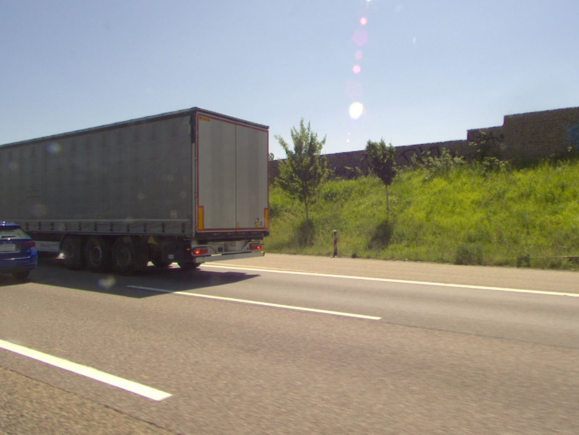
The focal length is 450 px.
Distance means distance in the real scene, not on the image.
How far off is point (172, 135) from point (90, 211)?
12.9 ft

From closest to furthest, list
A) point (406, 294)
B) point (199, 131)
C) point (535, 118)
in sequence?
point (406, 294)
point (199, 131)
point (535, 118)

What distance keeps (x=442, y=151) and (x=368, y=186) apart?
4664 mm

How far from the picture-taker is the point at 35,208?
1538cm

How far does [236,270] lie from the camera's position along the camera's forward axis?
13.4m

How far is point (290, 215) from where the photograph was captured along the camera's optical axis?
28.3m

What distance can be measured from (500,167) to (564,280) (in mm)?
12734

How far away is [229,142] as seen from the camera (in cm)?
1137

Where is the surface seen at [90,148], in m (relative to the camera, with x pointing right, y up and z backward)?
(-5.58, 1.87, -13.43)

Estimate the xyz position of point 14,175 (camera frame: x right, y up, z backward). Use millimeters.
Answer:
(-9151, 1350, -16181)

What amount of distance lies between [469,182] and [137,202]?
1636 cm

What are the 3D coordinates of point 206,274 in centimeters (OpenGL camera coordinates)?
(-220, -148, -1249)

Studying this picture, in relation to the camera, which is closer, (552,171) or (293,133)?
(552,171)

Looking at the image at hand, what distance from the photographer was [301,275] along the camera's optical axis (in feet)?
39.6

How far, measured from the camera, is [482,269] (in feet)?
43.7

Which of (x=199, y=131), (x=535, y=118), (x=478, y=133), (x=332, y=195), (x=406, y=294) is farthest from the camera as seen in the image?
(x=332, y=195)

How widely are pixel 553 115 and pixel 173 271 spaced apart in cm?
1936

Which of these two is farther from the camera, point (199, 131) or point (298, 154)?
point (298, 154)

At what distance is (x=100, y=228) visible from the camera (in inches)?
514

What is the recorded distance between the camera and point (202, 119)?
35.4ft

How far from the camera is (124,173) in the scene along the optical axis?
40.6ft

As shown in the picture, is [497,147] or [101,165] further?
[497,147]

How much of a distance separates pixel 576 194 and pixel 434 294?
13.0 m
